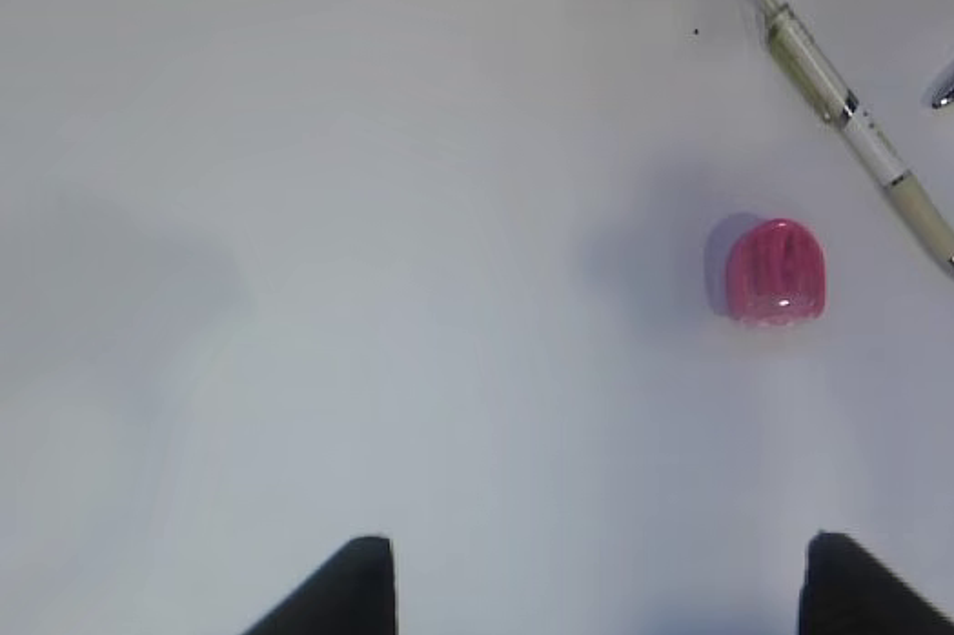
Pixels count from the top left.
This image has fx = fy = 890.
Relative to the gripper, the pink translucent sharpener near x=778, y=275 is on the right.
